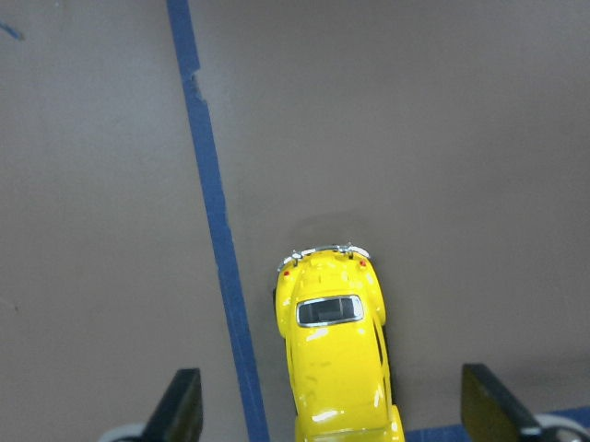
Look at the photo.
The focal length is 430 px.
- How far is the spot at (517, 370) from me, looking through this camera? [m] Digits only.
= 0.197
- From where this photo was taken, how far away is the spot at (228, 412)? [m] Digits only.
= 0.210
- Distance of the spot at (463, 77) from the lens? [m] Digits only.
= 0.191
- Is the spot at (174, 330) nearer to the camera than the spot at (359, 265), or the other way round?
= spot at (359, 265)
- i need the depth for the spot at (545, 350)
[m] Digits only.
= 0.196
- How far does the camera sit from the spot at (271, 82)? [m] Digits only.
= 0.198
